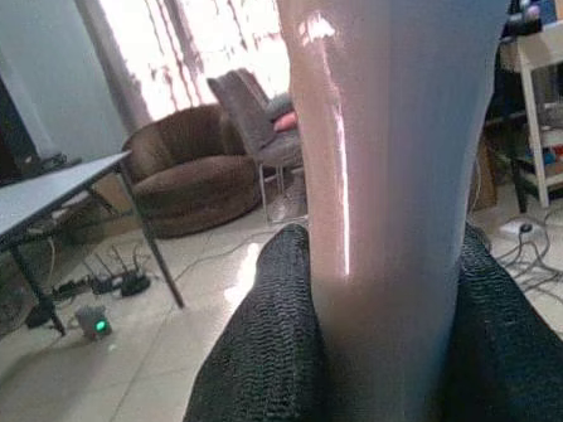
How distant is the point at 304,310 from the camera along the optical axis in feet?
0.223

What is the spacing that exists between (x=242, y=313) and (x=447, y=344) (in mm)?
30

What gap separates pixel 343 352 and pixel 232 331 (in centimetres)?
1.6

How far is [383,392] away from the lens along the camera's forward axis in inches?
2.71

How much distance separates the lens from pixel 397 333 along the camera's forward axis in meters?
0.064

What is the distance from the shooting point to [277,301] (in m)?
0.069

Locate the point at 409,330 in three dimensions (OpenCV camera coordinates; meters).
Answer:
(0.017, 0.015, 0.064)

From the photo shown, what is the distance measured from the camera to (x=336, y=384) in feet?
0.232

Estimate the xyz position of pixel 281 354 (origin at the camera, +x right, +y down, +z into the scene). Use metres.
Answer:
(0.000, 0.017, 0.061)

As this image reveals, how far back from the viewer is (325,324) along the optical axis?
6.8 cm

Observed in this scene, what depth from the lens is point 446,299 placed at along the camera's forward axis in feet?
0.214

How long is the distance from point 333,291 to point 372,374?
13 mm

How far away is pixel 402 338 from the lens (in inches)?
2.55

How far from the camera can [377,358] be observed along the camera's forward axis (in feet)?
0.217

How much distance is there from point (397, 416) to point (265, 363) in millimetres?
24

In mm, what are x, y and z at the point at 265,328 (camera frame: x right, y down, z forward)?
(-2, 15, 65)
